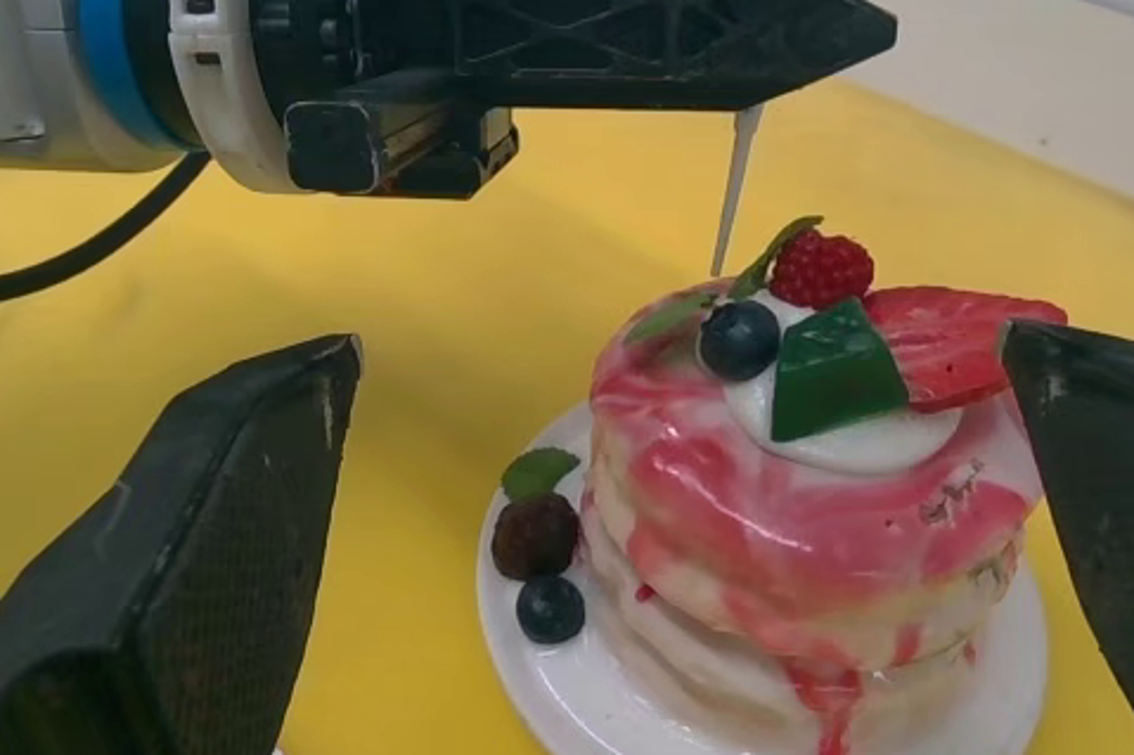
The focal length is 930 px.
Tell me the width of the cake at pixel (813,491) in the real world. Roughly 8.0 centimeters.
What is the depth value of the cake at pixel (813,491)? Roughly 15.3 centimeters.
